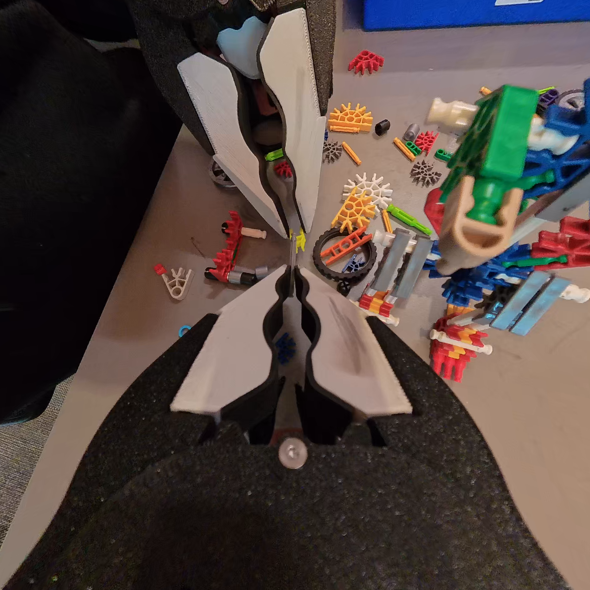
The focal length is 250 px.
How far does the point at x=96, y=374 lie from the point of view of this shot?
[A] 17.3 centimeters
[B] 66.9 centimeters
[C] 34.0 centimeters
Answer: A
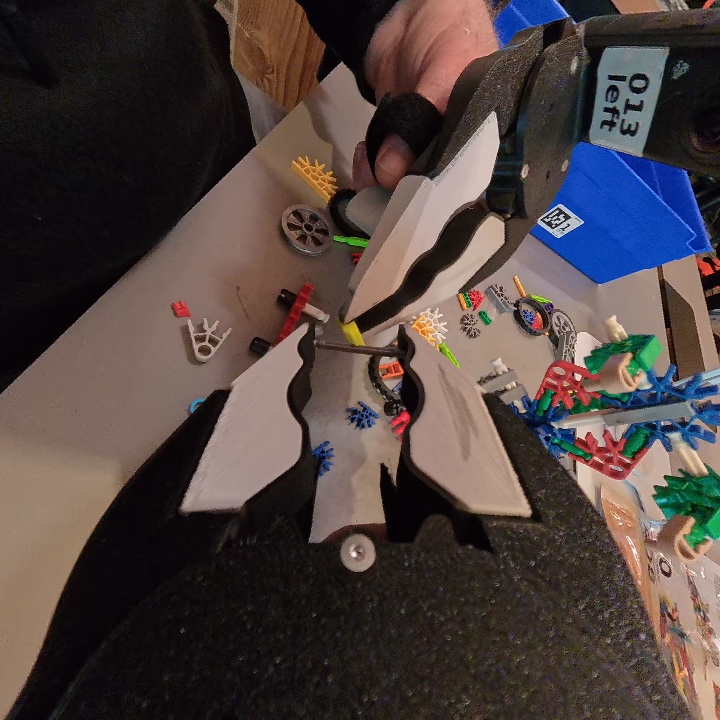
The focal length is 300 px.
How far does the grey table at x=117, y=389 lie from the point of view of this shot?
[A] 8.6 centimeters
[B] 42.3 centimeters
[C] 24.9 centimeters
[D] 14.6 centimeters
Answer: D
